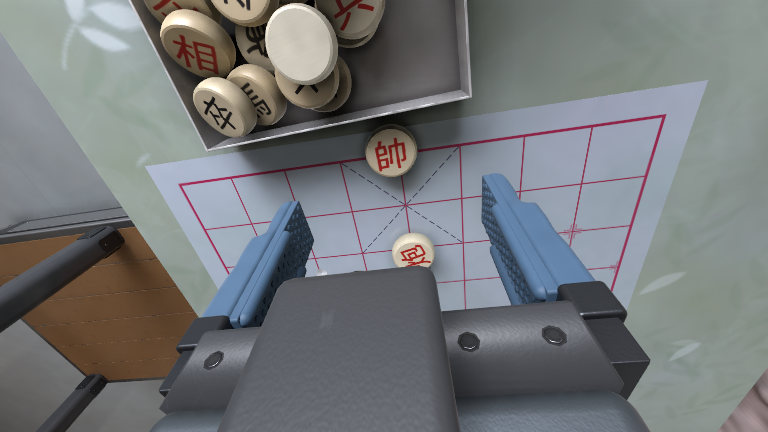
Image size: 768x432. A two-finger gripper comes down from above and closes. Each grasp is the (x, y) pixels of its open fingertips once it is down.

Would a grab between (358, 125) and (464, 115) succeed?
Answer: No

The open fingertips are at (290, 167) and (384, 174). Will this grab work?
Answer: No

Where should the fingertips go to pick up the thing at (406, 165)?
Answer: [[353, 145], [428, 150]]

